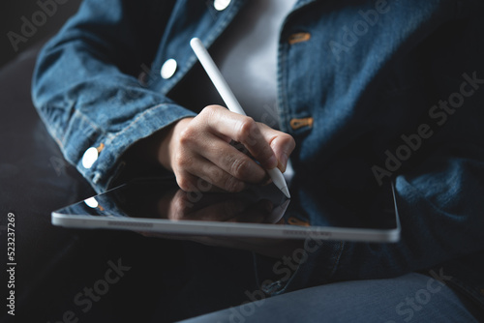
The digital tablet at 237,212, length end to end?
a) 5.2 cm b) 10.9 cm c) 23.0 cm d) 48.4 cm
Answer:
c
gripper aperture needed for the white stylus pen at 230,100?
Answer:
0.9 cm.
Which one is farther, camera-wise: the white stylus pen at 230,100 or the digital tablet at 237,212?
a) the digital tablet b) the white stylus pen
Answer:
b
